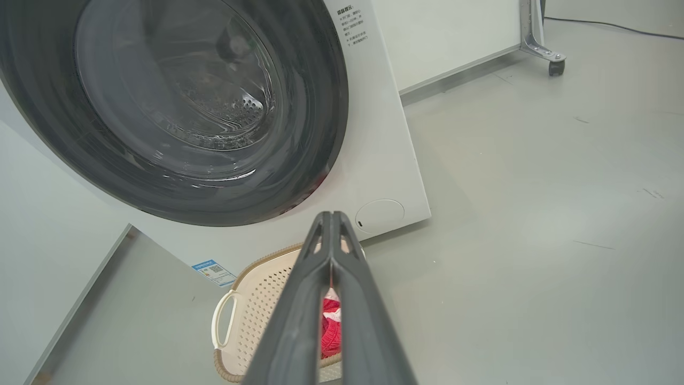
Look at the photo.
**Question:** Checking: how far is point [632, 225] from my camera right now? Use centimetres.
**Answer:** 45.4

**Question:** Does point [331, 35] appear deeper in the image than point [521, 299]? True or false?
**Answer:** False

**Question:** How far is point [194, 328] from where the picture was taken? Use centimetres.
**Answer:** 70.9

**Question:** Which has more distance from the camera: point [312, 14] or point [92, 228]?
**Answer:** point [92, 228]

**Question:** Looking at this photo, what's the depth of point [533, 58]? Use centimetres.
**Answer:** 96.3

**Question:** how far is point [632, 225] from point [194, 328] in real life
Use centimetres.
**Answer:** 100.6

